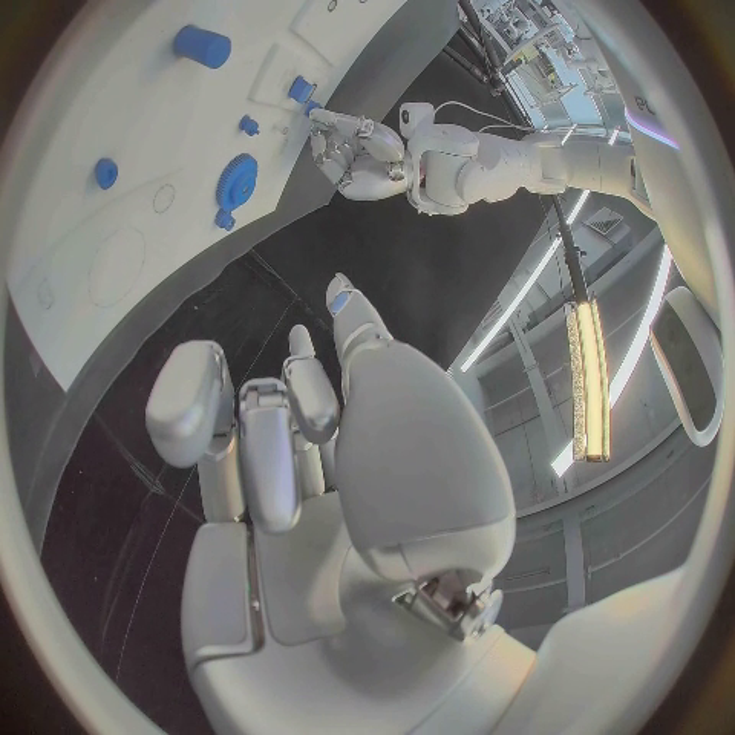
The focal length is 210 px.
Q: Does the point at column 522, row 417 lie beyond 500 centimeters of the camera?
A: No.
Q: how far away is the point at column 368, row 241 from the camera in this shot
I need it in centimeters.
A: 96.3
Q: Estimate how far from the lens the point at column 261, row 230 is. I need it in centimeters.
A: 35.9
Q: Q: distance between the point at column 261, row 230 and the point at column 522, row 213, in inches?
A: 57.5
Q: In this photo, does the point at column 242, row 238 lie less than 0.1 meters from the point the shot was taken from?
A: No.
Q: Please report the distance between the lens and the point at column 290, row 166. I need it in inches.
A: 11.1
